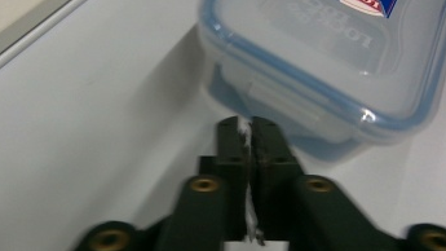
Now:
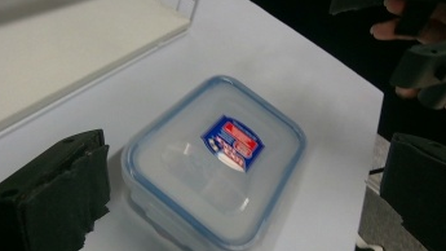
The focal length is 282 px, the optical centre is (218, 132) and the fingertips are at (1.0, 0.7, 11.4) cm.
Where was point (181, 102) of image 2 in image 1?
out of view
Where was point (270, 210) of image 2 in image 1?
[441, 66]
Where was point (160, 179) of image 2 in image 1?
[263, 36]
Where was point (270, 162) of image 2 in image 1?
[420, 1]
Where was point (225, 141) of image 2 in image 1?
out of view
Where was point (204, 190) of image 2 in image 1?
[331, 47]
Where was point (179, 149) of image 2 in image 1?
out of view
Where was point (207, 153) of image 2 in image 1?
out of view
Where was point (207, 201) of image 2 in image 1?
[339, 62]
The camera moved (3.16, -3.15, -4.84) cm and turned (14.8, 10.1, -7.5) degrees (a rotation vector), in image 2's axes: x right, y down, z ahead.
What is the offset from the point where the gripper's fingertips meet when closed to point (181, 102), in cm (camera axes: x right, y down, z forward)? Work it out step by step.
In image 1: out of view, so can't triangulate
Depth by eye ≈ 19.2 cm
Right of the camera = (x − centre x) × depth / focal length = (181 − 218) × 19.2 / 282 = -2.5 cm
Down from the camera = (y − centre y) × depth / focal length = (102 − 132) × 19.2 / 282 = -2.0 cm
Offset = (right, down, depth) − fingertips = (-2.5, -2.0, 19.2) − (1.0, 0.7, 11.4) = (-3.5, -2.7, 7.8) cm
Between the fingers? no
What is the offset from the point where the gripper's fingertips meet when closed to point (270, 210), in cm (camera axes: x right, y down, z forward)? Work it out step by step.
In image 1: (441, 66)
Lens distortion: small
With the camera's turn undone = (441, 66) rotated by (-14.8, -10.1, 7.5) degrees = (369, 166)
Parallax in x = 369 − 270 = 99 px
Pixels from centre = 369 − 218 = 151 px
Depth = (focal length × move right − pixels from centre × move ahead) / parallax = (282 × 3.16 − 151 × (-4.84)) / 99 = (891.12 − (-730.84)) / 99 = 1621.96 / 99 = 16.4 cm
Right of the camera = (x − centre x) × depth / focal length = (270 − 218) × 16.4 / 282 = 3.0 cm
Down from the camera = (y − centre y) × depth / focal length = (210 − 132) × 16.4 / 282 = 4.5 cm
Offset = (right, down, depth) − fingertips = (3.0, 4.5, 16.4) − (1.0, 0.7, 11.4) = (2.0, 3.8, 5.0) cm
Between the fingers? no
